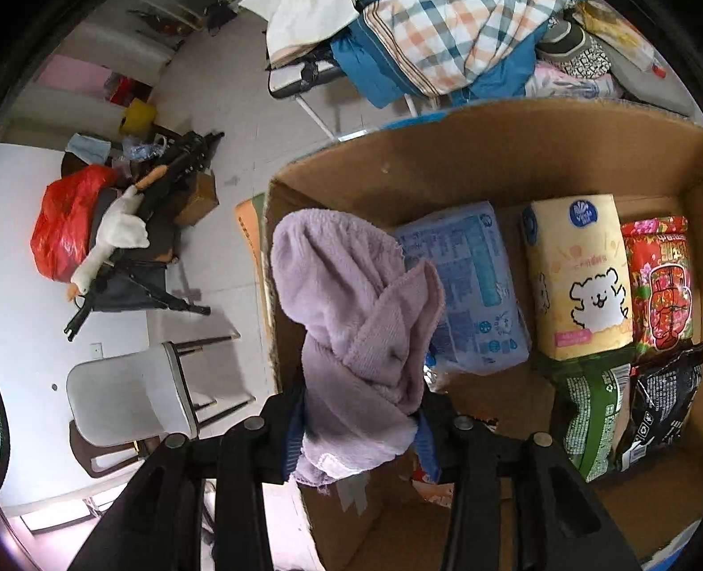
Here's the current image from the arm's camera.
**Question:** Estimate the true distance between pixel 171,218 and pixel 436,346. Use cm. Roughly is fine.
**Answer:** 167 cm.

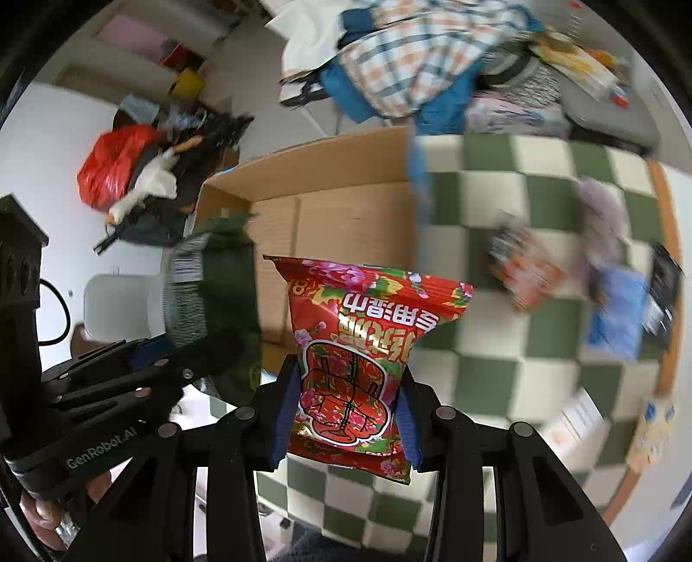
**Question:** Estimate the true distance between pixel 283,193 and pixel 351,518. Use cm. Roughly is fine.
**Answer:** 55 cm.

